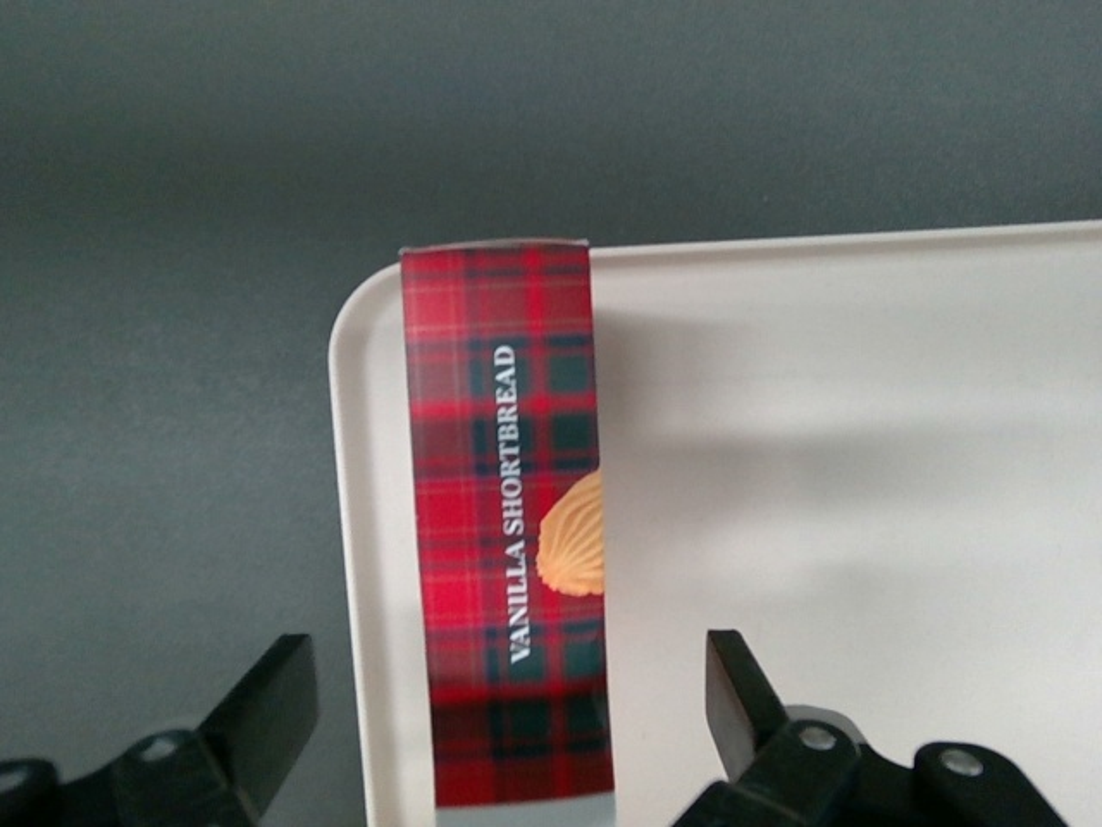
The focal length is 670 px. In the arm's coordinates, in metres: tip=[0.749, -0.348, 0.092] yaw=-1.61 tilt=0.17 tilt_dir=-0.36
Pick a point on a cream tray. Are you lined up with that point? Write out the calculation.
Cream tray: pixel (860, 517)
Where the gripper would land: (506, 636)
Offset right in the picture ≈ 0.130 m
Offset up in the picture ≈ 0.015 m
Picture right, in the arm's axes = (cos(yaw), sin(yaw)) = (cos(-1.61), sin(-1.61)) = (-0.039, -0.999)
Picture up, in the arm's axes = (-sin(yaw), cos(yaw)) = (0.999, -0.039)
Move = offset right × picture right + offset up × picture up = 0.130 × (-0.039, -0.999) + 0.015 × (0.999, -0.039) = (0.010, -0.130) m
New position = tip + move = (0.749, -0.348) + (0.010, -0.130) = (0.759, -0.478) m
Length of the move = √(0.010² + (-0.130)²) = 0.130 m
Lined up (within 0.02 m)? 0.130 ≥ 0.02, so no
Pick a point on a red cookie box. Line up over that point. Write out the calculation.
Red cookie box: pixel (510, 569)
Where the gripper would land: (506, 636)
Offset right in the picture ≈ 0.001 m
Offset up in the picture ≈ 0.023 m
Picture right, in the arm's axes = (cos(yaw), sin(yaw)) = (cos(-1.61), sin(-1.61)) = (-0.039, -0.999)
Picture up, in the arm's axes = (-sin(yaw), cos(yaw)) = (0.999, -0.039)
Move = offset right × picture right + offset up × picture up = 0.001 × (-0.039, -0.999) + 0.023 × (0.999, -0.039) = (0.023, -0.002) m
New position = tip + move = (0.749, -0.348) + (0.023, -0.002) = (0.772, -0.350) m
Length of the move = √(0.023² + (-0.002)²) = 0.023 m
Lined up to begin with (within 0.02 m)? 0.023 ≥ 0.02, so no
